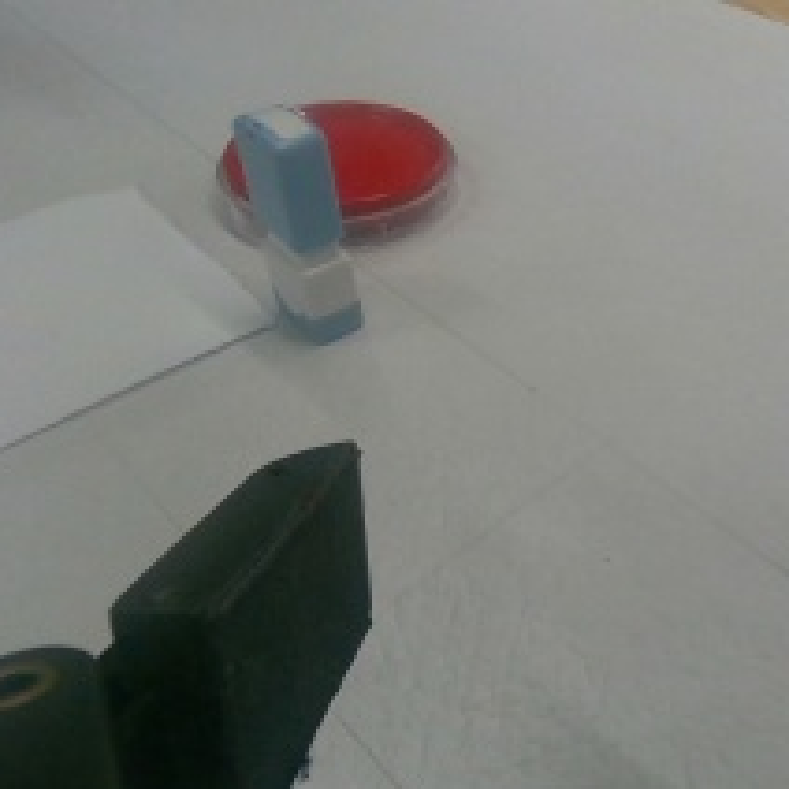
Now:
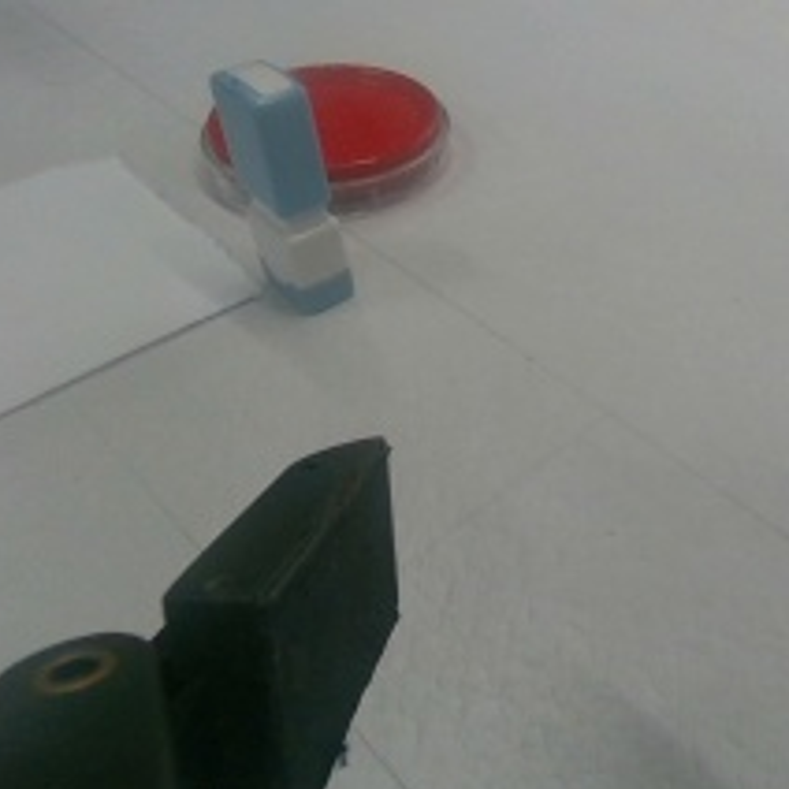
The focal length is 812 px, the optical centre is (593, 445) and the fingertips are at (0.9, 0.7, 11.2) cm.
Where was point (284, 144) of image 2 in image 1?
[302, 185]
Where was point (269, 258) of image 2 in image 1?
[282, 289]
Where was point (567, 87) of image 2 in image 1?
[570, 126]
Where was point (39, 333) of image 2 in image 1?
[58, 359]
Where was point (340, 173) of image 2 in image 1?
[351, 208]
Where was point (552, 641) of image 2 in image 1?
[551, 663]
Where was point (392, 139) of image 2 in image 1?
[401, 175]
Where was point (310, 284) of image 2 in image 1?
[321, 315]
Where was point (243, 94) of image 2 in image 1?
[265, 138]
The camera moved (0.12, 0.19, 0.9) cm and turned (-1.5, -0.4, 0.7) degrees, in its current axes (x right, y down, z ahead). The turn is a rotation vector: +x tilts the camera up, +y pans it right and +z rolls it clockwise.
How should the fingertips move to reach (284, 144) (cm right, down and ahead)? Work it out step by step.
Match in image 1: (302, 185)
Lens distortion: small
Corrected for the turn = (302, 185) rotated by (1.5, 0.4, -0.7) degrees = (303, 166)
Shift in y = 166 - 144 = 22 px
Pixels from centre = 166 - 445 = -279 px
Depth = (focal length * move down - pixels from centre * move ahead) / shift = (812 * 0.19 - (-279) * 0.9) / 22 = (154.28 - (-251.1)) / 22 = 405.38 / 22 = 18.4 cm
Right of the camera = (x - centre x) * depth / focal length = (284 - 593) * 18.4 / 812 = -7.0 cm
Down from the camera = (y - centre y) * depth / focal length = (144 - 445) * 18.4 / 812 = -6.8 cm
Offset = (right, down, depth) - fingertips = (-7.0, -6.8, 18.4) - (0.9, 0.7, 11.2) = (-7.9, -7.5, 7.2) cm
Would the fingertips close on that exact spot? no
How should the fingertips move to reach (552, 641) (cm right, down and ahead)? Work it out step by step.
Match in image 1: (551, 663)
Lens distortion: small
Corrected for the turn = (551, 663) rotated by (1.5, 0.4, -0.7) degrees = (559, 641)
Shift in x = 559 - 552 = 7 px, too small to triangulate
Estimated depth ~ 16.0 cm
Right of the camera = (x - centre x) * depth / focal length = (552 - 593) * 16.0 / 812 = -0.8 cm
Down from the camera = (y - centre y) * depth / focal length = (641 - 445) * 16.0 / 812 = 3.9 cm
Offset = (right, down, depth) - fingertips = (-0.8, 3.9, 16.0) - (0.9, 0.7, 11.2) = (-1.7, 3.2, 4.8) cm
Would the fingertips close on that exact spot? no
